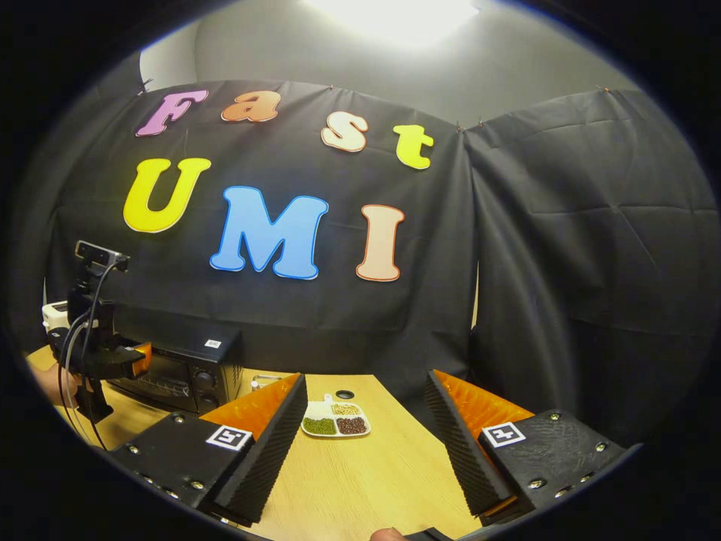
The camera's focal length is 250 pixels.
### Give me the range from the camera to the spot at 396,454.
It's roughly 13.4 in from the lens.

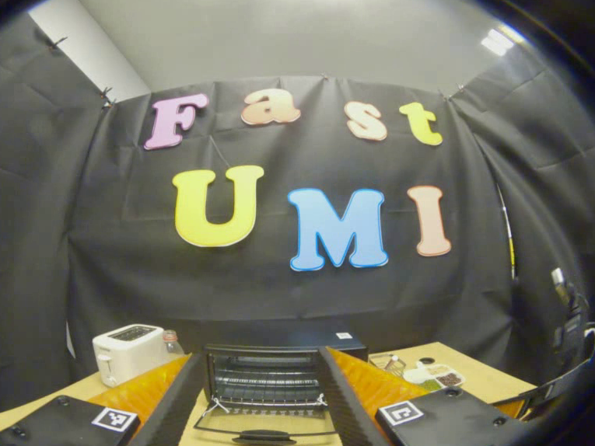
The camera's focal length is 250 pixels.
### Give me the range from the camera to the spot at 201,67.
It's roughly 63.3 in from the lens.

